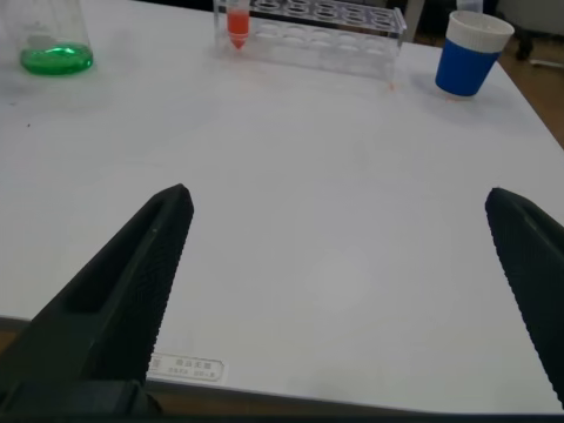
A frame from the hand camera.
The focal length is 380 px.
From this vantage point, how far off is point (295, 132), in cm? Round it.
~40 cm.

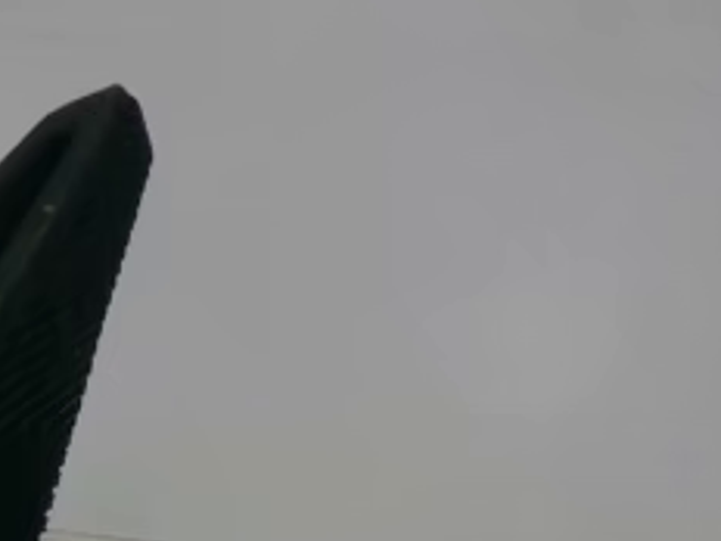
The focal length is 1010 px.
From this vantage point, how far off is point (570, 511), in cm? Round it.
~24 cm.

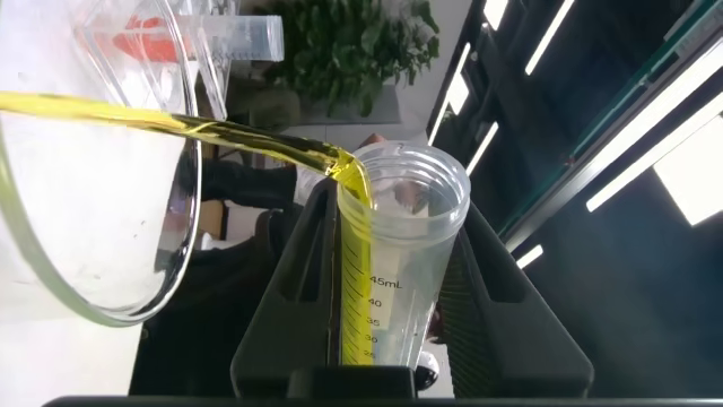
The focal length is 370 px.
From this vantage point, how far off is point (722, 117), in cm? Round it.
~239 cm.

